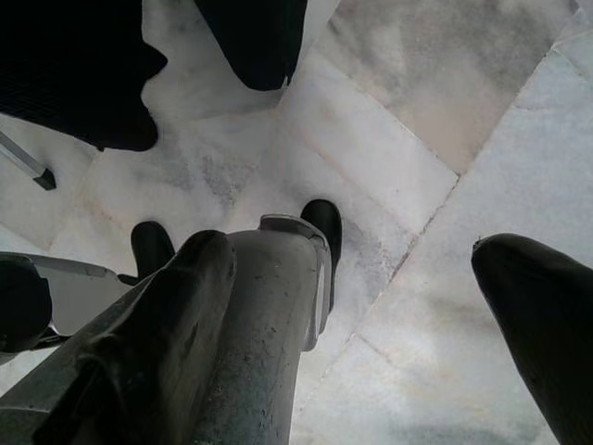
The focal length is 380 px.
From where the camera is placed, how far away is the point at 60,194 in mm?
661

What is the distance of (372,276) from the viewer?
605 millimetres

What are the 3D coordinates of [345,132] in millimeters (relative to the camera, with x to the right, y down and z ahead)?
(75, -135, 591)

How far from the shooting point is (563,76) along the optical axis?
55.2 centimetres

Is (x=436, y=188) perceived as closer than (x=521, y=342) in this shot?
No

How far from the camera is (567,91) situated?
0.55 meters

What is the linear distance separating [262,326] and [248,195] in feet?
1.66

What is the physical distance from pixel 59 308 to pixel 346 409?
473mm

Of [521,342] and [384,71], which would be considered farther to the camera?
[384,71]

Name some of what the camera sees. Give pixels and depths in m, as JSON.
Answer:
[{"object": "grey robot leg", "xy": [263, 314], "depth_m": 0.129}, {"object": "pale marble floor", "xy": [445, 120], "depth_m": 0.573}]

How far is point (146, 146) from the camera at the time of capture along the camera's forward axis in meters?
0.61

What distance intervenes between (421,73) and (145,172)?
478 millimetres

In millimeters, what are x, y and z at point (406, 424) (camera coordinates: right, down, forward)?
(181, 343, 618)

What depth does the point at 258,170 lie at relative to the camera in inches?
24.13

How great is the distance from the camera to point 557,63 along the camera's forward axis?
1.809 ft

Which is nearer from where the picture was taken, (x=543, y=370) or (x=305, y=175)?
(x=543, y=370)

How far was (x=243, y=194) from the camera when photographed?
2.033 feet
